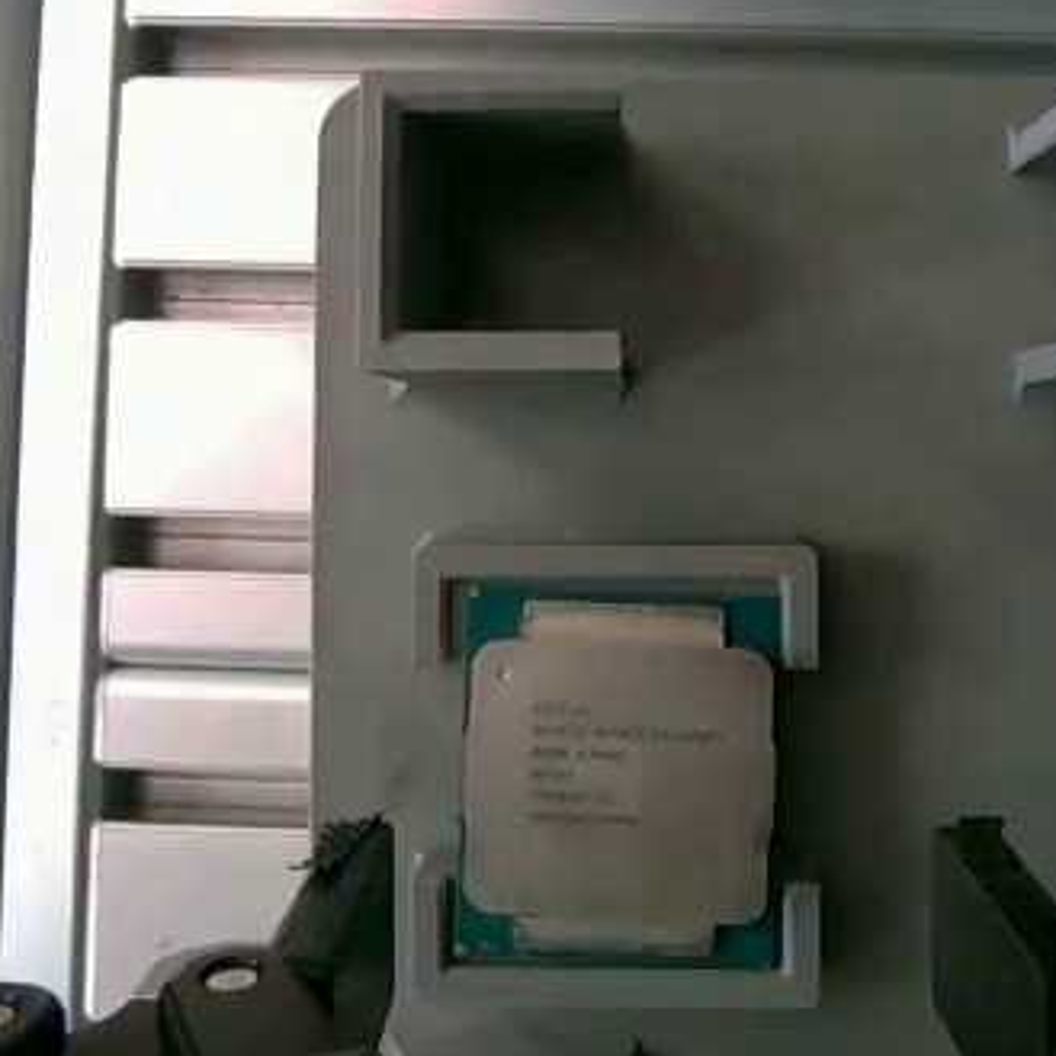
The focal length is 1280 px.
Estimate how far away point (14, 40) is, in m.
0.21
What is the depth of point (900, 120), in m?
0.20
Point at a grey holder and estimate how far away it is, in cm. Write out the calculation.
Pixel: (450, 146)
Endpoints: (491, 88), (491, 380)
Size in the image = 380 − 88 = 292 px
Actual size ≈ 3.8 cm
Distance = focal length × actual size / size in the image = 1280 × 3.8 / 292 = 16.7 cm
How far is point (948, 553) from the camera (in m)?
0.19
